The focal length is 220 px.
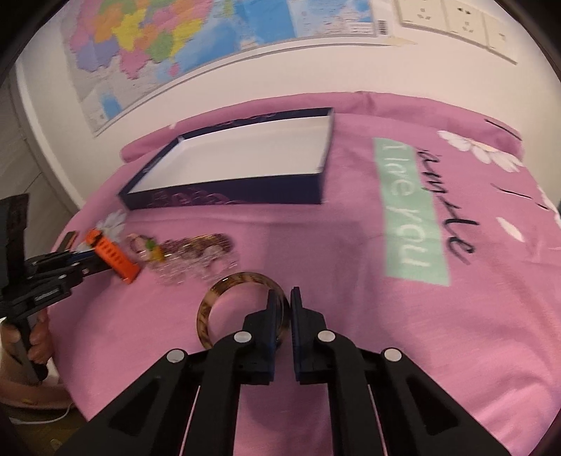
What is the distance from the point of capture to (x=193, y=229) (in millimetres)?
196

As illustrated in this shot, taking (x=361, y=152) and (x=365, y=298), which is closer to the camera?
(x=365, y=298)

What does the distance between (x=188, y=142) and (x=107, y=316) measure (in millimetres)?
339

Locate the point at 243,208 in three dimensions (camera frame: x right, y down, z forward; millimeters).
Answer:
(-36, -32, 197)

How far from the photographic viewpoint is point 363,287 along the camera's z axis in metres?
0.12

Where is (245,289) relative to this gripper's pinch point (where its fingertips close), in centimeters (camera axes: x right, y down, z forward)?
(-2.5, -0.5, 1.2)

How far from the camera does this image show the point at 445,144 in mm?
207

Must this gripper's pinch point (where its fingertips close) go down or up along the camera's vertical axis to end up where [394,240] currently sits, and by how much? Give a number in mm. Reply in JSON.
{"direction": "up", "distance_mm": 38}

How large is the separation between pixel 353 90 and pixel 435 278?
0.34 meters

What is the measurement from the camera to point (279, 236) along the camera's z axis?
6.49 inches

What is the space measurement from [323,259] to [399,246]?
0.181 feet

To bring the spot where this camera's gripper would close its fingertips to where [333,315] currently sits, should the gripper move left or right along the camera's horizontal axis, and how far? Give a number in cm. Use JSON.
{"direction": "right", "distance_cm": 2.9}

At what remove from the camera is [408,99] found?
255mm

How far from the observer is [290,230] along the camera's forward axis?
166 millimetres

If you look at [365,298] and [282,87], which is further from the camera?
[282,87]

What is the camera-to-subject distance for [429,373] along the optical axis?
78 millimetres

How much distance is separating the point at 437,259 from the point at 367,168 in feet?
0.40

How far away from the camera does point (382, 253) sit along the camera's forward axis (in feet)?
0.44

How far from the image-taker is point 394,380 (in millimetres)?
50

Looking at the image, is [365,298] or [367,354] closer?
[367,354]

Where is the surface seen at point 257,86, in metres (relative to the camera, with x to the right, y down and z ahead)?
(-0.045, -0.296, 0.329)

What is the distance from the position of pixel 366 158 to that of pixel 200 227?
0.621ft

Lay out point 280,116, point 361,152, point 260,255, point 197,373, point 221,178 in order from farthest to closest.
point 280,116
point 221,178
point 361,152
point 260,255
point 197,373

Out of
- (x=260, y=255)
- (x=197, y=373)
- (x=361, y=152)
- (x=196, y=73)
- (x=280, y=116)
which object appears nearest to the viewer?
(x=197, y=373)

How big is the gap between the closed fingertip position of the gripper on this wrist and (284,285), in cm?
1.2

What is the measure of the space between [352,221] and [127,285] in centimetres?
21.2

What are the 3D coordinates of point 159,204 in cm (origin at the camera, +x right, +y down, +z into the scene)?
(-15.3, -4.8, 23.6)
